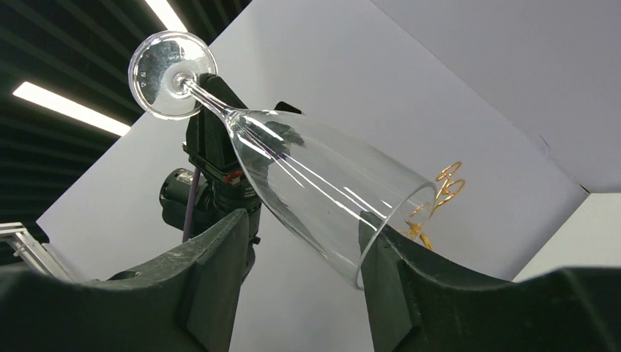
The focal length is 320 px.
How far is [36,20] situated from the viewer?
5.108ft

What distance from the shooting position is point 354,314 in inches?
29.42

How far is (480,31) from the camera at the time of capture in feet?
2.05

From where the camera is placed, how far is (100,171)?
787mm

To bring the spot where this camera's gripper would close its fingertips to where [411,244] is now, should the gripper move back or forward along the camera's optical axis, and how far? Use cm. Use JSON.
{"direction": "back", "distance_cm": 5.1}

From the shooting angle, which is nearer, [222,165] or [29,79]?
[222,165]

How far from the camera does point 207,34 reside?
2.63m

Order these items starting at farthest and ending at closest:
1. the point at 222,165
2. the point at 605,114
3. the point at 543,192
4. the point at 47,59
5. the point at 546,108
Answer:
the point at 47,59 > the point at 543,192 > the point at 546,108 > the point at 605,114 > the point at 222,165

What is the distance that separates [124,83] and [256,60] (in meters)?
1.98

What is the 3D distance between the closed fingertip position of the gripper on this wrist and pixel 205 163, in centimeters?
19.0

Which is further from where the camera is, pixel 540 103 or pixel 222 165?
pixel 540 103

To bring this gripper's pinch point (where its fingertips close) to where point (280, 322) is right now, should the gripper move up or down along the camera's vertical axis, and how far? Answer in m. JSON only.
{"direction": "down", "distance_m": 0.330}

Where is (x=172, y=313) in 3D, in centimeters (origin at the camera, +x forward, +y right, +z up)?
(6.5, -2.8, -2.8)

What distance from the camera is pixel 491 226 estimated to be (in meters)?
0.76

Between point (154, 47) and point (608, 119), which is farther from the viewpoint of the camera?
point (608, 119)

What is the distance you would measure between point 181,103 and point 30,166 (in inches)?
103.16

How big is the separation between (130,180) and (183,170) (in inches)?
18.92

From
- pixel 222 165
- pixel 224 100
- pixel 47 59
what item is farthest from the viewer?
pixel 47 59

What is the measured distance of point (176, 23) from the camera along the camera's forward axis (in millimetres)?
2275

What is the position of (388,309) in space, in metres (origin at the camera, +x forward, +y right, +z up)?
(0.094, 0.024, -0.040)

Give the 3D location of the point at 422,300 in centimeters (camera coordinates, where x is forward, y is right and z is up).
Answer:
(6.7, 2.4, -2.6)

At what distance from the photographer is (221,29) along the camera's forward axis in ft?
8.93

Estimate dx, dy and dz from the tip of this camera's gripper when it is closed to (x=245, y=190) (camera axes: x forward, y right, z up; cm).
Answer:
(18.9, -6.3, 0.3)

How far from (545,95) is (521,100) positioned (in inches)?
2.43

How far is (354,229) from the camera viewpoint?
0.459ft

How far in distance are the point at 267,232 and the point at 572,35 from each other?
0.69m

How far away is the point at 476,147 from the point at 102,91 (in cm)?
237.9
